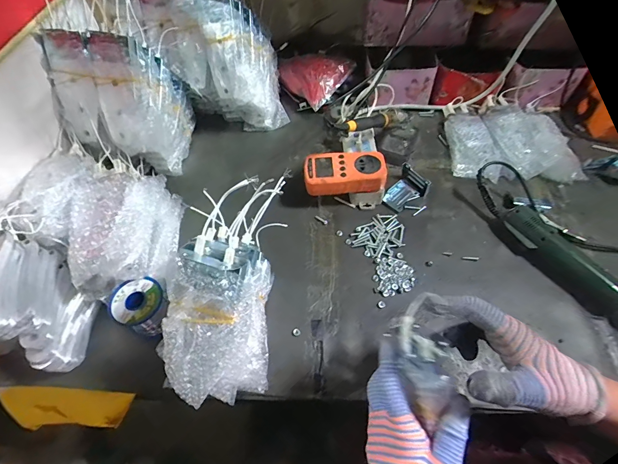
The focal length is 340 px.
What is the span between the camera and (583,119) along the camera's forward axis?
0.666m

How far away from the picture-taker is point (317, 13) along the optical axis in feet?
2.657

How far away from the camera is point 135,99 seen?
0.499 metres

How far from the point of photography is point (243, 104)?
617 millimetres

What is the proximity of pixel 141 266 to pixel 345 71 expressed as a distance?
1.812 ft

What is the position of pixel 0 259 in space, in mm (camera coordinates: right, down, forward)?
(-309, 28, 336)

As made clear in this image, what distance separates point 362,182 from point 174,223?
0.302 meters

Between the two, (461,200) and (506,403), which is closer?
(506,403)

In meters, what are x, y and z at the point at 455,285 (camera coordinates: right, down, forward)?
(0.215, 0.079, 0.492)

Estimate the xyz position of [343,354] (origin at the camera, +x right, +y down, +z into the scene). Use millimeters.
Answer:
(45, 161, 442)

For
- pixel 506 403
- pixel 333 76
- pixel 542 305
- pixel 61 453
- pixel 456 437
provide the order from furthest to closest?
pixel 61 453, pixel 333 76, pixel 542 305, pixel 456 437, pixel 506 403

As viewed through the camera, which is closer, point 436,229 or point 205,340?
point 205,340

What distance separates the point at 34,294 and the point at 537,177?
75.5 centimetres

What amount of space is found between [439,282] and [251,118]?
1.517ft

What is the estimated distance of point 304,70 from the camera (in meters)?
0.700

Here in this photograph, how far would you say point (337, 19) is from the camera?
79.4 cm

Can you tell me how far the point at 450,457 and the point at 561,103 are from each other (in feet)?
2.396

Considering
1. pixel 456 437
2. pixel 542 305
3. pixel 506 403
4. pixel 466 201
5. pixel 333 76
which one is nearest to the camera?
pixel 506 403

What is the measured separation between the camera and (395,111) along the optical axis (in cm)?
58.4

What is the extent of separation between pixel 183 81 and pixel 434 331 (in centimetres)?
59.7

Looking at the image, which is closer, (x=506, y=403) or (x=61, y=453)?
(x=506, y=403)

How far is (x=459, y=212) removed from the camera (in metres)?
0.554

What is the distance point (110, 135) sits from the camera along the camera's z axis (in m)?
0.518
